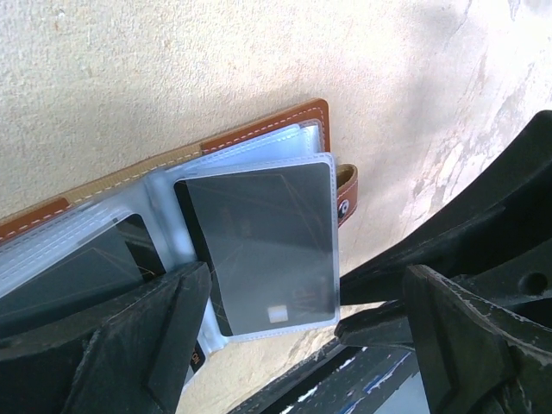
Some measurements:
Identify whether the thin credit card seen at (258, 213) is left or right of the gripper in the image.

left

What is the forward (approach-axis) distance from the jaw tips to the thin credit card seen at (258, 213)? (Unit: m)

0.013 meters

